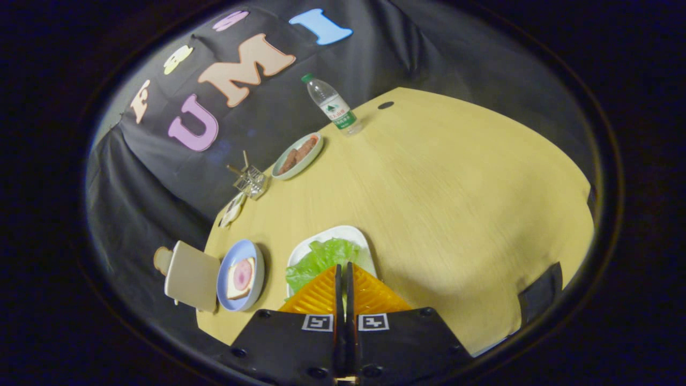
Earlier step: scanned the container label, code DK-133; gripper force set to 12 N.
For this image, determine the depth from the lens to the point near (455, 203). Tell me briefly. Approximately 0.192 meters.
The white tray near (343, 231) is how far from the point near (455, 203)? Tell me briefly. It comes to 0.157 meters.
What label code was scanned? The scanned label code was DK-133.
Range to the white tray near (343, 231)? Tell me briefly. It's about 0.241 meters away.
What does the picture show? A gripper reaches over a table holding plates of food, lettuce, a plastic bottle and a glass, with colourful letters on a dark cloth behind.
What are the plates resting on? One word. Table
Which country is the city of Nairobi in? Nairobi is in Kenya.
